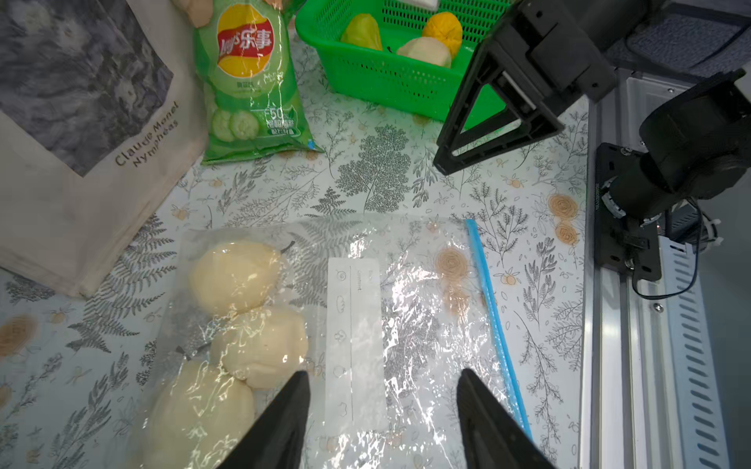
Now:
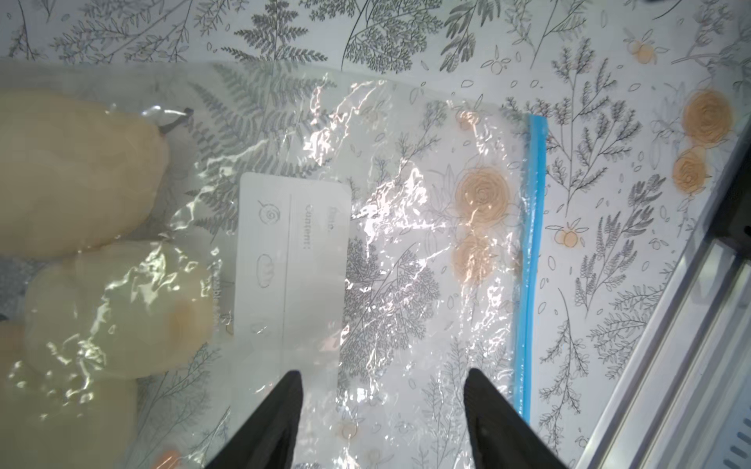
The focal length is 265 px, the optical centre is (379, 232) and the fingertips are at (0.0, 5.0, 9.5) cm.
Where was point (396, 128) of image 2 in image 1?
[396, 236]
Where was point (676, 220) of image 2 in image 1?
[570, 259]
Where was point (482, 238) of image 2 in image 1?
[457, 287]
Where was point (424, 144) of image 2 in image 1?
[412, 242]
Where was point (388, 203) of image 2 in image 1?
[399, 274]
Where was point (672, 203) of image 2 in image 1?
[564, 251]
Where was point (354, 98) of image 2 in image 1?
[372, 226]
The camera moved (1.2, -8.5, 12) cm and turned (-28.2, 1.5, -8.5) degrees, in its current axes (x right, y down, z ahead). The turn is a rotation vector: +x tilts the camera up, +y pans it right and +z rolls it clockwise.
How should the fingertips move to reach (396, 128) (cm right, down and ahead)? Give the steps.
Match in image 1: (396, 236)
Lens distortion: small, but non-square pixels can throw off triangulation
Depth by eye ≈ 18.1 cm
Right of the camera ≈ 1.2 cm
Down from the camera ≈ -6.7 cm
Offset = (right, down, depth) - fingertips = (1.2, -6.7, 18.1) - (0.0, 5.0, 9.5) = (1.2, -11.7, 8.6) cm
Would the fingertips close on that exact spot? no
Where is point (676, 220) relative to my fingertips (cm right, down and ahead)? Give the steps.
Match in image 1: (570, 259)
Lens distortion: small
Corrected for the turn = (570, 259) rotated by (28.2, -1.5, 8.5) degrees = (572, 154)
Shift in x = 572 - 676 = -104 px
Pixels from centre = 572 - 379 = 193 px
Depth = (focal length × move right - pixels from centre × move ahead) / shift = (265 × 1.2 - 193 × 12) / (-104) = (318 - 2316) / (-104) = -1998 / (-104) = 19.2 cm
Right of the camera = (x - centre x) × depth / focal length = (676 - 379) × 19.2 / 265 = 21.5 cm
Down from the camera = (y - centre y) × depth / focal length = (220 - 232) × 19.2 / 265 = -0.9 cm
Offset = (right, down, depth) - fingertips = (21.5, -0.9, 19.2) - (0.0, 5.0, 9.5) = (21.5, -5.9, 9.7) cm
Would the fingertips close on that exact spot? no
